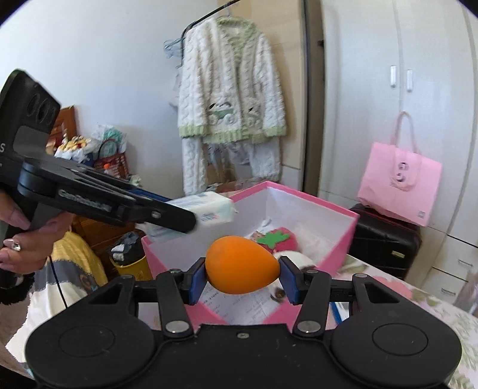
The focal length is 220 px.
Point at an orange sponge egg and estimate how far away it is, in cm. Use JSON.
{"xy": [242, 264], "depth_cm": 12.0}
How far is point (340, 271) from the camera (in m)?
0.376
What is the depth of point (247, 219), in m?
0.455
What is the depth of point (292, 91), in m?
1.067
